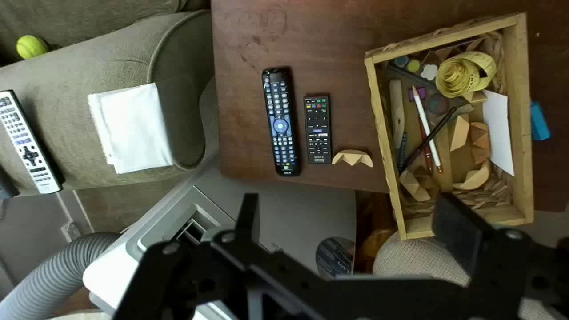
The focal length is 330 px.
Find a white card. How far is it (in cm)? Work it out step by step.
Pixel: (498, 128)
Edge pixels: (494, 92), (500, 168)
Span in the image = sqrt((500 - 494)**2 + (168 - 92)**2) = 76 px
Real span ~ 12.7 cm
Depth = focal length * real span / span in the image = 330 * 12.7 / 76 = 55.1 cm
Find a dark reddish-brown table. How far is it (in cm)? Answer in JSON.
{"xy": [248, 138], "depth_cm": 66.4}
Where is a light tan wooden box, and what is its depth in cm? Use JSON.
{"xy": [526, 133], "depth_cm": 45.9}
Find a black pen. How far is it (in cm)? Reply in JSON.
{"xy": [441, 124], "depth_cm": 55.5}
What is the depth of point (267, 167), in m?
0.681
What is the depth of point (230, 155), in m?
0.689
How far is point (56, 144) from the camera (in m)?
0.616
